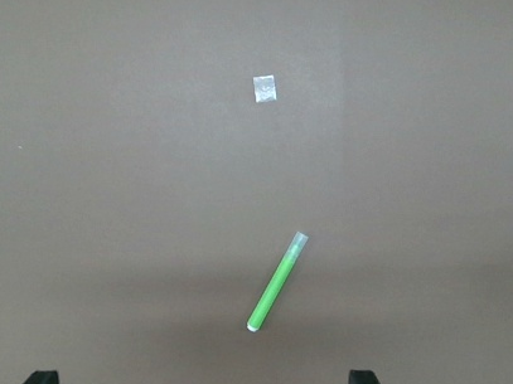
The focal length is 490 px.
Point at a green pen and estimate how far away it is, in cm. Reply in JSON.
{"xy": [277, 281], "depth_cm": 57.1}
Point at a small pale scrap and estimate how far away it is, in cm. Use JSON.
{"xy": [265, 88], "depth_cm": 56.8}
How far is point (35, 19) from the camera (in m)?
0.573
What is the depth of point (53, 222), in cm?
58.9
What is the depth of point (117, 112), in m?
0.577
